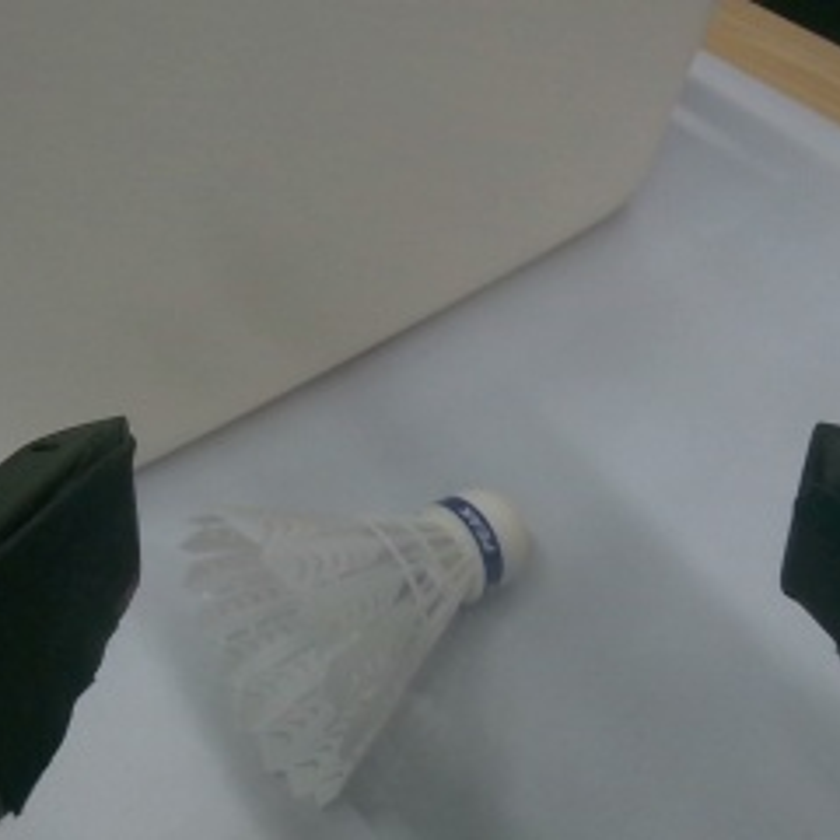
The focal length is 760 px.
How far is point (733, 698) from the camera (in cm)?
18.7
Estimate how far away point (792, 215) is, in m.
0.287
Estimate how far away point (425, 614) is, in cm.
16.5
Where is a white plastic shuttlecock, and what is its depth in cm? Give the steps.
Location: (337, 593)
Opposite edges: (234, 512), (419, 662)
Size in the image = √((419 − 234)² + (662 − 512)²) = 238 px
True size ≈ 4.9 cm
Distance from the camera = focal length × true size / size in the image = 760 × 4.9 / 238 = 15.6 cm
